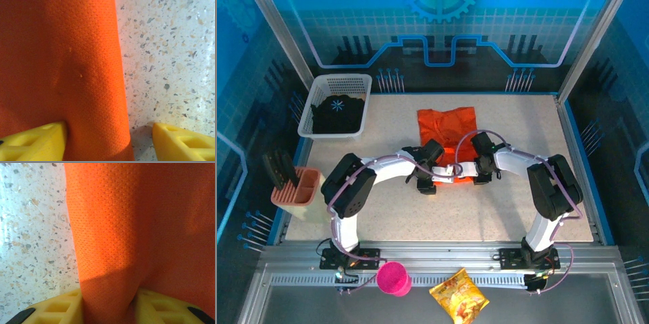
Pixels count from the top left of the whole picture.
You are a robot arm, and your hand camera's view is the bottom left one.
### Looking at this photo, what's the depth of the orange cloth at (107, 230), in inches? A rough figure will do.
Roughly 2 inches.

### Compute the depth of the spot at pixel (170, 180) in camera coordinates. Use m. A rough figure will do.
Roughly 0.07 metres.

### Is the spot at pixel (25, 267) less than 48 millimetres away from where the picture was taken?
No.

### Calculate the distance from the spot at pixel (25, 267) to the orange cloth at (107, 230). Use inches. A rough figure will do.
Close to 2 inches.

